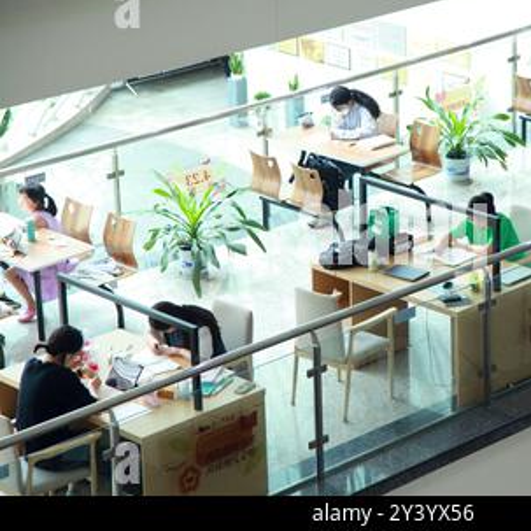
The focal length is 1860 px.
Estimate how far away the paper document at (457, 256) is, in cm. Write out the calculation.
Endpoints: (435, 257), (476, 257)
True size ≈ 23.5 cm
Size in pixels = 476 - 435 = 41 px
Distance = focal length * true size / size in pixels = 1860 * 23.5 / 41 = 1066.1 cm
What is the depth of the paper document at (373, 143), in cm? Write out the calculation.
Endpoints: (357, 147), (395, 138)
True size ≈ 27.3 cm
Size in pixels = sqrt((395 - 357)^2 + (147 - 138)^2) = 39 px
Distance = focal length * true size / size in pixels = 1860 * 27.3 / 39 = 1302.0 cm
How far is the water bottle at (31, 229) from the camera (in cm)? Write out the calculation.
Endpoints: (31, 219), (31, 242)
True size ≈ 14.7 cm
Size in pixels = 242 - 219 = 23 px
Distance = focal length * true size / size in pixels = 1860 * 14.7 / 23 = 1188.8 cm
